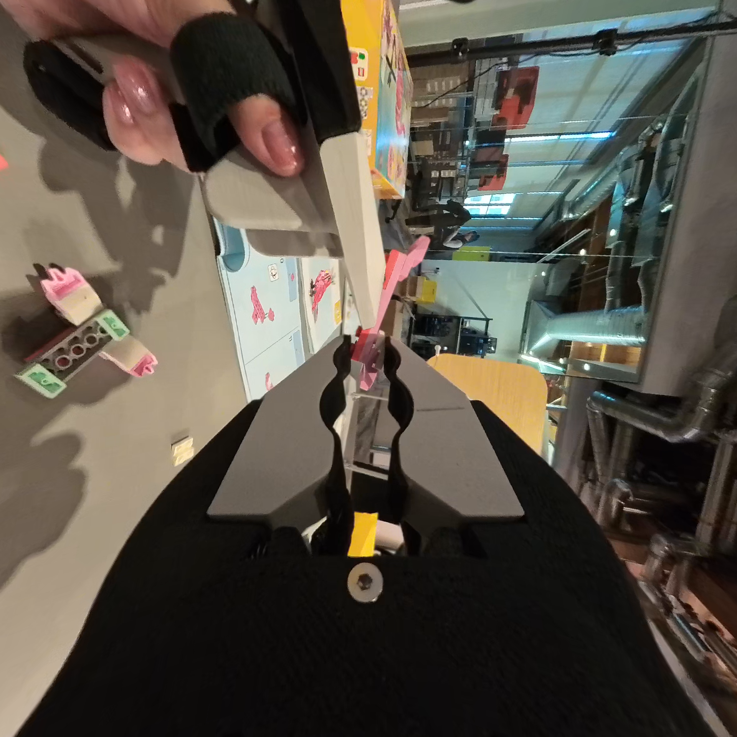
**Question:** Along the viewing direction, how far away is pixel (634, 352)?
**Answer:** ~3780 mm

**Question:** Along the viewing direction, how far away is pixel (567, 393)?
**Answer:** ~3850 mm

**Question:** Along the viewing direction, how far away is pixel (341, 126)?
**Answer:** ~96 mm

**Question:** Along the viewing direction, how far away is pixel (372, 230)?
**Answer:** ~113 mm

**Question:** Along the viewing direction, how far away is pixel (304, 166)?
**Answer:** ~109 mm

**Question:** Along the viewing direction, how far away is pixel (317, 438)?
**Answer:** ~83 mm

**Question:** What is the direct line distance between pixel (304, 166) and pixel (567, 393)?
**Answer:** ~4514 mm

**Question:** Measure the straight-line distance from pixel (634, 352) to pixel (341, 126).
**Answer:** ~4919 mm

